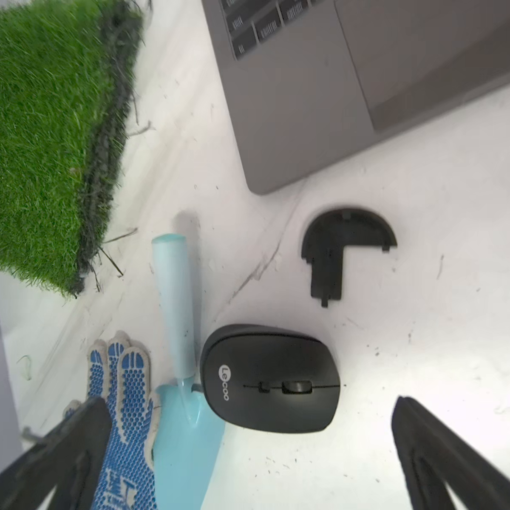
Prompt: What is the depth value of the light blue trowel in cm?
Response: The light blue trowel has a depth from the camera of 21.3 centimeters.

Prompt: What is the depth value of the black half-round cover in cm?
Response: The black half-round cover has a depth from the camera of 17.8 centimeters.

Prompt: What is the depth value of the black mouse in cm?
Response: The black mouse has a depth from the camera of 18.0 centimeters.

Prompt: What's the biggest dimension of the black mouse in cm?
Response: Judging from the image, the black mouse is about 9.2 centimeters long.

